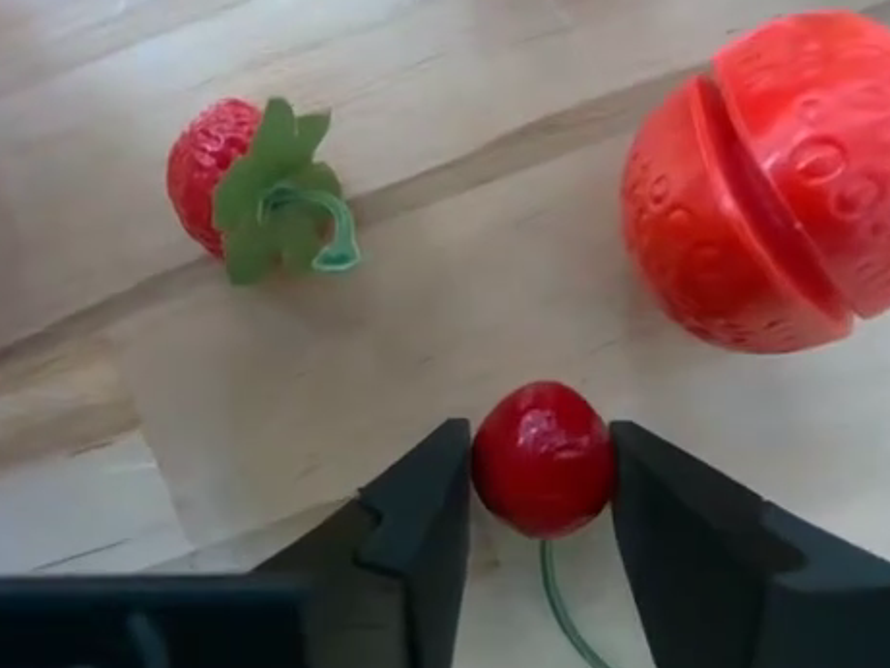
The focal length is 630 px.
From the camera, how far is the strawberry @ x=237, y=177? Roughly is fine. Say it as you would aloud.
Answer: eighty-six millimetres
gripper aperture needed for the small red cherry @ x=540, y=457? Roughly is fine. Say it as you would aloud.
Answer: twenty-two millimetres
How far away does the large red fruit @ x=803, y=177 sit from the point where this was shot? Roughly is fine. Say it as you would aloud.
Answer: sixty-seven millimetres
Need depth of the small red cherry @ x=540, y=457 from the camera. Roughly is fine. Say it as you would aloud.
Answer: ninety-two millimetres
